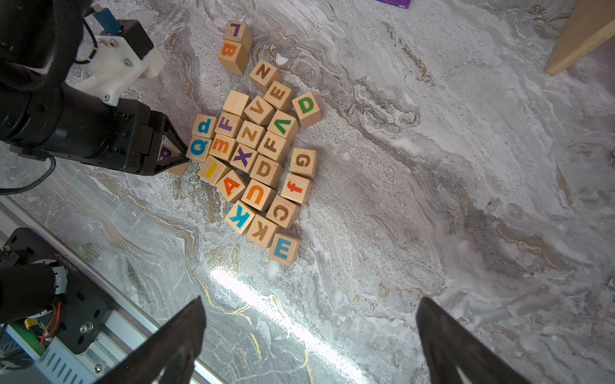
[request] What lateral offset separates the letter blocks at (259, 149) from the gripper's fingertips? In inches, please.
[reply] left 2.5 inches
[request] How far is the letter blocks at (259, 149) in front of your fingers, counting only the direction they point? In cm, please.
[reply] 20.8 centimeters
